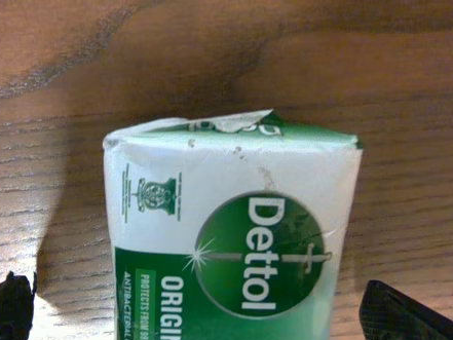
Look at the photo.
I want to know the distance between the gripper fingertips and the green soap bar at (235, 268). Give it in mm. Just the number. 32
